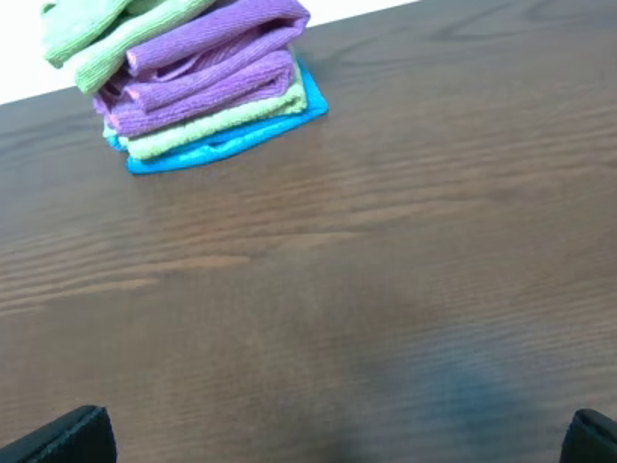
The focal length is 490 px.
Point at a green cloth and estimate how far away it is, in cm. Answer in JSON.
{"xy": [150, 145], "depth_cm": 37.9}
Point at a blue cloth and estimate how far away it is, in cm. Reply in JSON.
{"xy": [236, 139], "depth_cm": 40.0}
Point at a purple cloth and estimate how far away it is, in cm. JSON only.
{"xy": [257, 17], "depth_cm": 35.2}
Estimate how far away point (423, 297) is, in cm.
27.2
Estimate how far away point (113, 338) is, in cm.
29.3
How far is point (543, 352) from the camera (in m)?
0.238
